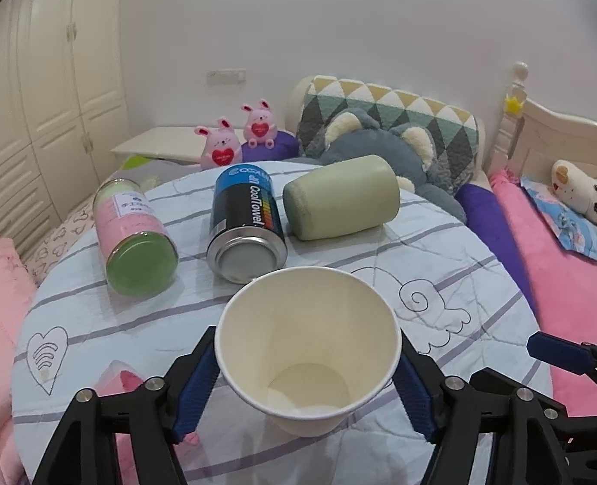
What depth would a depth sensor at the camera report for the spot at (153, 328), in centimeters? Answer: about 18.2cm
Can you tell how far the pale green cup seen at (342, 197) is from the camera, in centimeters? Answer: about 24.2cm
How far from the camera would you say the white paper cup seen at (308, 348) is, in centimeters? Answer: about 14.7cm
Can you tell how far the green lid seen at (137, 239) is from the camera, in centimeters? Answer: about 17.4cm
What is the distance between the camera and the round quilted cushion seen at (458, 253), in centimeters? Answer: about 26.4cm
